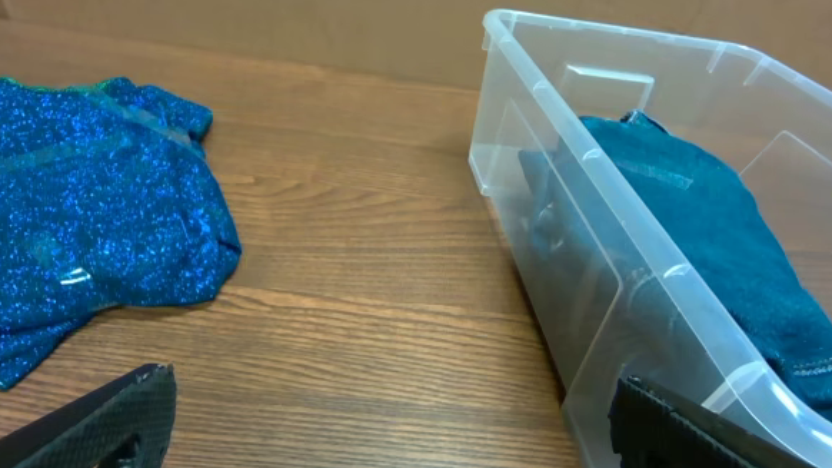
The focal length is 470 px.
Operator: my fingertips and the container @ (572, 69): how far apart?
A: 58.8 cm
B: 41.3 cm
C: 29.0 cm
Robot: B
